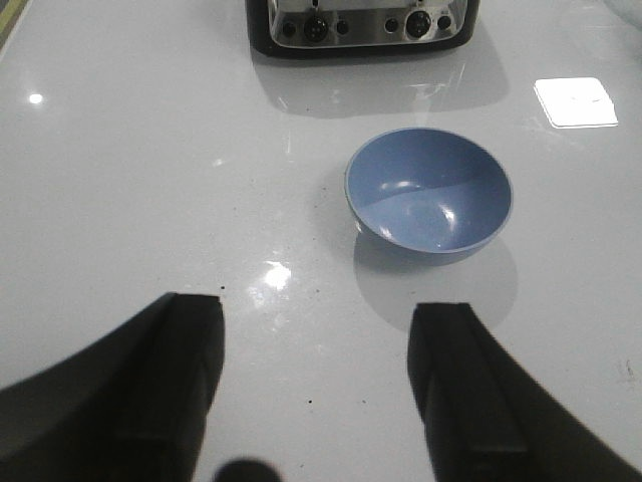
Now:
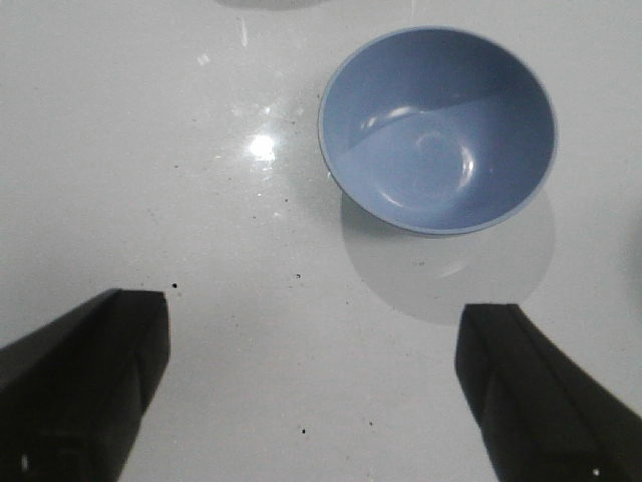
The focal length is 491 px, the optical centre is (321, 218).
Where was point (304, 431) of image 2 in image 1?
[312, 406]
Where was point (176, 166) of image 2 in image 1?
[233, 209]
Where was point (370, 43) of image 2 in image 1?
[384, 134]
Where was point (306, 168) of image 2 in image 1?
[330, 219]
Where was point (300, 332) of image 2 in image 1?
[316, 332]
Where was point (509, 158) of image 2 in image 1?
[481, 218]
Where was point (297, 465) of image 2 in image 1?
[304, 430]
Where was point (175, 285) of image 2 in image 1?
[222, 290]
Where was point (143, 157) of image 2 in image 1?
[210, 201]
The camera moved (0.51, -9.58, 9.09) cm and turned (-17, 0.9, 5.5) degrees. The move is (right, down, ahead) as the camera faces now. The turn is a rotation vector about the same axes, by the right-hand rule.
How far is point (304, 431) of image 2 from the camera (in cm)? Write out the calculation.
Same point in image 1: (312, 406)
Lens distortion: small
Without the rotation = (312, 406) rotated by (17, -0.9, -5.5) degrees = (315, 252)
Shift in y = 252 - 431 = -179 px
Pixels from centre = 252 - 218 = 34 px
Depth = (focal length * move down - pixels from centre * move ahead) / shift = (491 * (-9.58) - 34 * 9.09) / (-179) = (-4703.78 - 309.06) / (-179) = -5012.84 / (-179) = 28.0 cm
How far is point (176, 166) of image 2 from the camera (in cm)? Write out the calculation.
Same point in image 1: (233, 209)
Lens distortion: small
Without the rotation = (233, 209) rotated by (17, -0.9, -5.5) degrees = (213, 68)
Shift in y = 68 - 166 = -98 px
Pixels from centre = 68 - 218 = -150 px
Depth = (focal length * move down - pixels from centre * move ahead) / shift = (491 * (-9.58) - (-150) * 9.09) / (-98) = (-4703.78 - (-1363.5)) / (-98) = -3340.28 / (-98) = 34.1 cm
